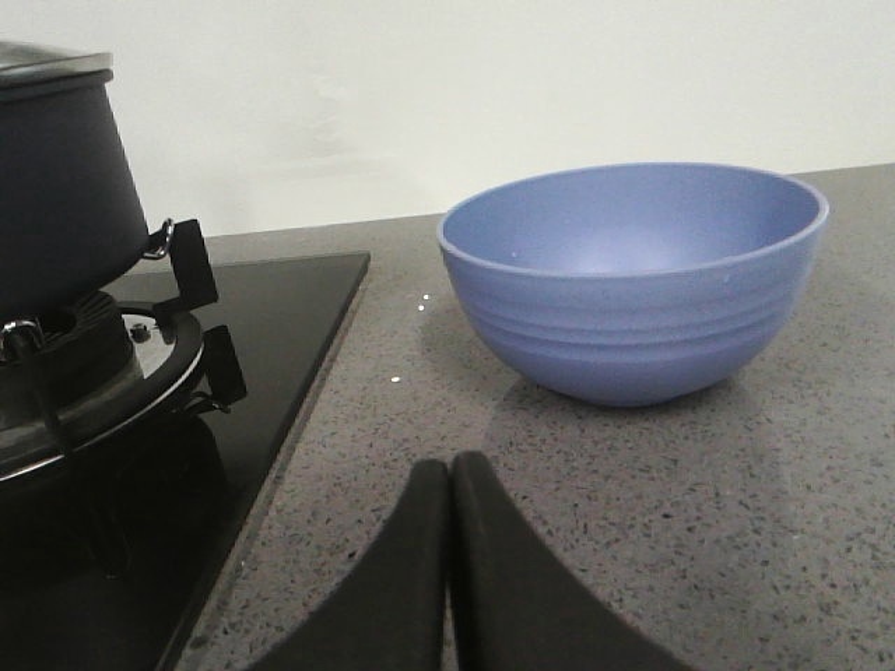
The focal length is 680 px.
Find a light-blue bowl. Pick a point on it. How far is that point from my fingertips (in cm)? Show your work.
Where the fingertips would meet: at (457, 506), depth ≈ 11.7 cm
Light-blue bowl: at (625, 285), depth ≈ 21.3 cm
Ahead = object depth - fingertip depth = 21.3 - 11.7 = 9.6 cm
Right of the fingertips ≈ 5.3 cm
Down from the fingertips ≈ -4.3 cm
Total distance = √(ahead² + right² + down²) = √(9.6² + 5.3² + (-4.3)²) = 11.8 cm
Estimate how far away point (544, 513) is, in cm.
22.8
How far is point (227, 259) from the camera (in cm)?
53.0
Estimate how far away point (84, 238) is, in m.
0.283
